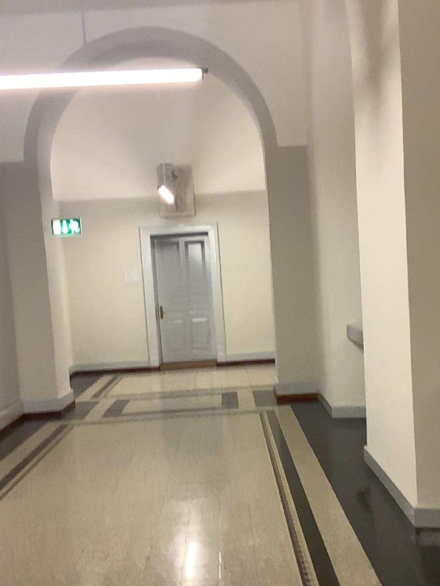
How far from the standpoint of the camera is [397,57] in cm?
452

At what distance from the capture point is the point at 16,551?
4.28 metres

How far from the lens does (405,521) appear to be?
4361 millimetres

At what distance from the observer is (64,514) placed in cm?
475

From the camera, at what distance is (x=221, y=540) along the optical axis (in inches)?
170

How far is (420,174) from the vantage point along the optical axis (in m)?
4.44

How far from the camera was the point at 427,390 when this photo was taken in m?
4.48
